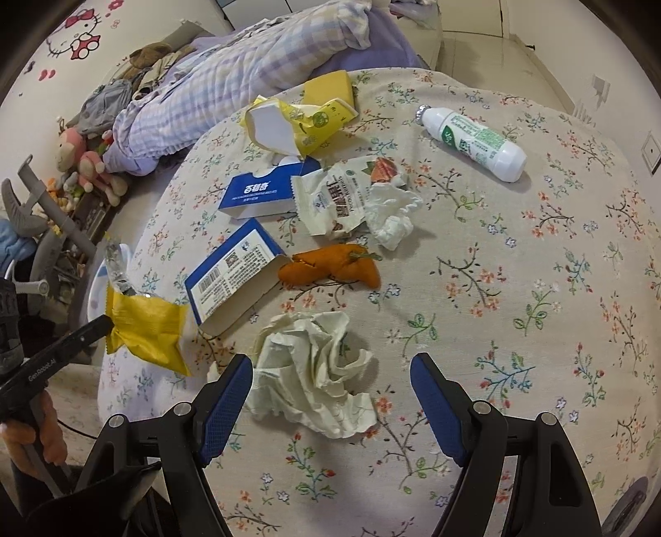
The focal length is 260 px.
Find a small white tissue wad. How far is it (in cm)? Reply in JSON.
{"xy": [392, 215], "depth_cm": 16.9}
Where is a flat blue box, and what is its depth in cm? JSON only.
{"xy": [264, 192], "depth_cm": 22.0}
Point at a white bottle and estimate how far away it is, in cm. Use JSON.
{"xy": [474, 141], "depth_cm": 17.0}
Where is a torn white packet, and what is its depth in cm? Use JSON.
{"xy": [330, 203], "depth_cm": 20.4}
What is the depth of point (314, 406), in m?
0.136
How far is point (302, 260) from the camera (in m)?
0.184
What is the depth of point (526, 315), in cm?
13.9
